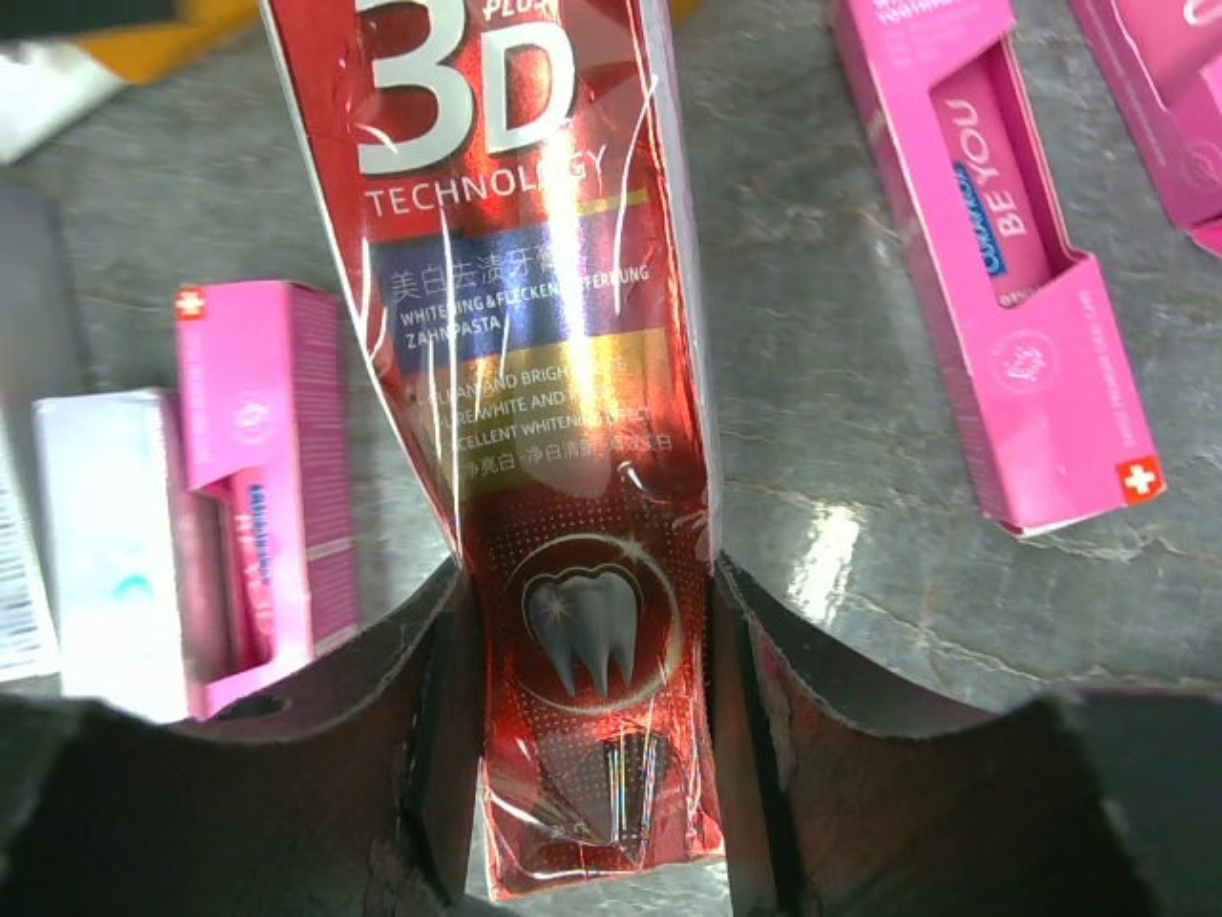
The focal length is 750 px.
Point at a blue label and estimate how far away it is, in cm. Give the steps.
Position in the image: (524, 287)
Edges: (387, 310), (633, 263)
Apparent size = sqrt((633 - 387)^2 + (310 - 263)^2) = 250 px
Actual size: about 3.9 cm
Depth = focal length * actual size / apparent size = 750 * 3.9 / 250 = 11.7 cm
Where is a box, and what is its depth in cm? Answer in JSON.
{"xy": [1020, 323], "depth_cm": 18.7}
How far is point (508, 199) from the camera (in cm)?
11.5
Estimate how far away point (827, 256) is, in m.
0.23
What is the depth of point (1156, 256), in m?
0.21
